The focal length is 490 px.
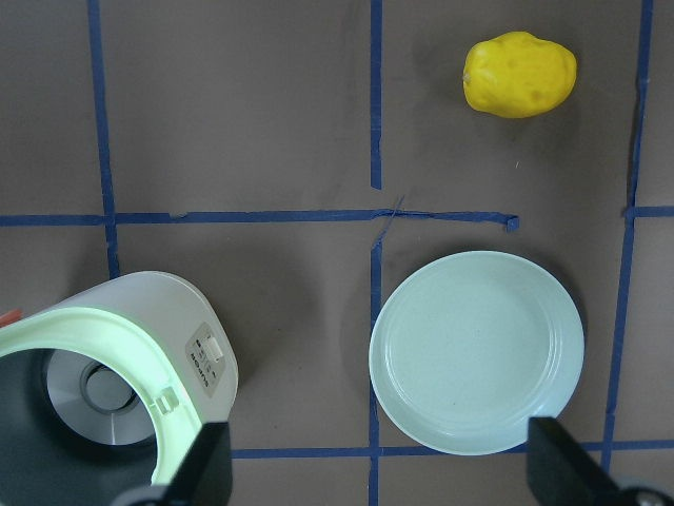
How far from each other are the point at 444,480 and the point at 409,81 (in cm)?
38.6

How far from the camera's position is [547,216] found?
446 millimetres

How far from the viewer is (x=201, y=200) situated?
1.452 feet

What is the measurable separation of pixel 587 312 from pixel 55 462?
0.480 meters

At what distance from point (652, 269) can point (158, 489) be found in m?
0.451

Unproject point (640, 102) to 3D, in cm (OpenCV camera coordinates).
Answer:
(26.5, -13.2, 42.8)

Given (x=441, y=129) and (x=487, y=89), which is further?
(x=441, y=129)

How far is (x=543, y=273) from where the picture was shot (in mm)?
435

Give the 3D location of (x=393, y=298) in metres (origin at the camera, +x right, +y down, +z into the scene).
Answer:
(0.048, 0.041, 0.438)

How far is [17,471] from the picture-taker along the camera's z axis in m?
0.371

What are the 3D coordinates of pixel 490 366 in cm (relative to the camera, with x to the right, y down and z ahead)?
(14.2, 10.7, 46.2)

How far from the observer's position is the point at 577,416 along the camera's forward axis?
48.3cm

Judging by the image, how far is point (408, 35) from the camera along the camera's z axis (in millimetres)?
418

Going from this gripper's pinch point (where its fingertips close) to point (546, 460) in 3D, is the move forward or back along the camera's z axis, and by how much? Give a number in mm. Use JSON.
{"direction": "back", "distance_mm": 27}

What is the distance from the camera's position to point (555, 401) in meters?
0.460

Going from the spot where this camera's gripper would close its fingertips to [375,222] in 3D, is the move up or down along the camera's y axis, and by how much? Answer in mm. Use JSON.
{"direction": "up", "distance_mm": 85}

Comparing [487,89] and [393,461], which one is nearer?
[487,89]

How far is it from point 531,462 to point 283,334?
1.111ft

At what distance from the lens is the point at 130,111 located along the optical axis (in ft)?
1.408

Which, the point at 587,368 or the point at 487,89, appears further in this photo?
the point at 587,368

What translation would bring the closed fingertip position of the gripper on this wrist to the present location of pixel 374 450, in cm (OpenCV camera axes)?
(2.3, 13.9, 32.7)

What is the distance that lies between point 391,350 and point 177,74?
0.309 meters

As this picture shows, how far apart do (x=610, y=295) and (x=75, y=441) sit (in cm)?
49.3

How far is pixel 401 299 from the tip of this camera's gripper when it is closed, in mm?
285

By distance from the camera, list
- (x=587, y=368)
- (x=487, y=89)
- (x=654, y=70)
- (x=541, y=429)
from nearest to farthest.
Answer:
(x=541, y=429)
(x=487, y=89)
(x=654, y=70)
(x=587, y=368)

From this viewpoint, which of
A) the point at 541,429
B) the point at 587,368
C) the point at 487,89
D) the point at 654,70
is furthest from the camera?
the point at 587,368

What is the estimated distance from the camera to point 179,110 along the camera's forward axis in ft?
1.407
